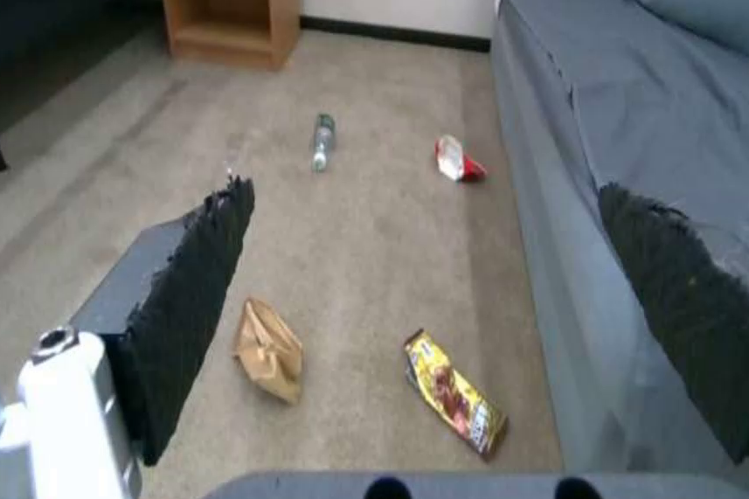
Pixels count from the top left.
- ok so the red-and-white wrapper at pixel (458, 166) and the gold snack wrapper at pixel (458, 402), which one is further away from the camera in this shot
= red-and-white wrapper
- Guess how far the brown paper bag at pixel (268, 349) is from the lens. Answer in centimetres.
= 70.4
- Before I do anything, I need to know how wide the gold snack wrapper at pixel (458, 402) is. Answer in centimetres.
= 7.3
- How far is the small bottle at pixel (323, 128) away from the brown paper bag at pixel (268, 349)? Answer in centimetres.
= 62.7
